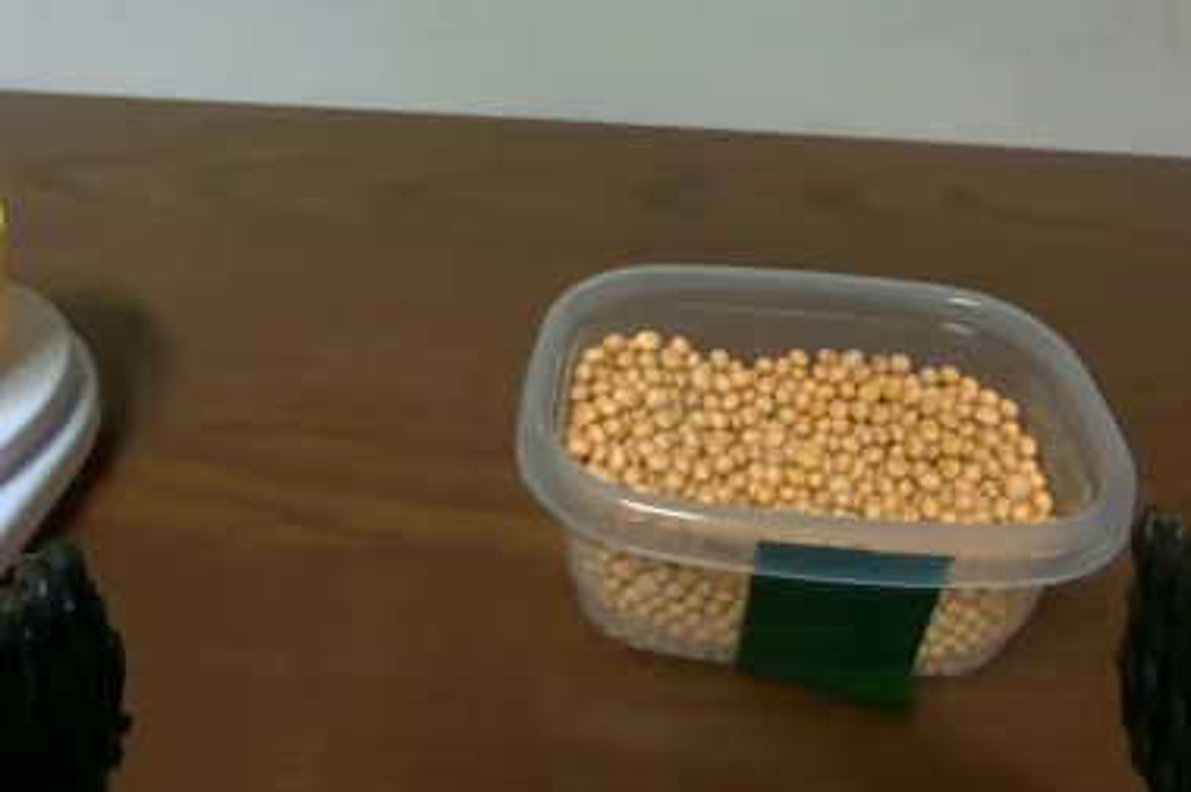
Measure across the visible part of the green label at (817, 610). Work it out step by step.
Physical span ≈ 4.7 cm
Edges: (748, 595), (923, 634)
Span in the image = √((923 - 748)² + (634 - 595)²) = 179 px
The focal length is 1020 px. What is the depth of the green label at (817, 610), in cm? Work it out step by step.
Depth = focal length · physical span / span in the image = 1020 · 4.7 / 179 = 26.8 cm
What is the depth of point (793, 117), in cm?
61.5
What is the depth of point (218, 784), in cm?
25.5
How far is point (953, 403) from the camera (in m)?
0.307
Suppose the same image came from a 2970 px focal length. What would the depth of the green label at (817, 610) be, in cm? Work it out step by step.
Depth = focal length · physical span / span in the image = 2970 · 4.7 / 179 = 78.0 cm
